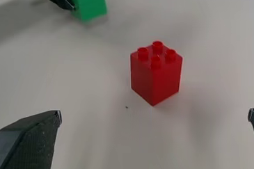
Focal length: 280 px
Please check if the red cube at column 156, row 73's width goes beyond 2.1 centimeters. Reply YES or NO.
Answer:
YES.
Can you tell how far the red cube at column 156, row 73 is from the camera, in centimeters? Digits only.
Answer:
21.5
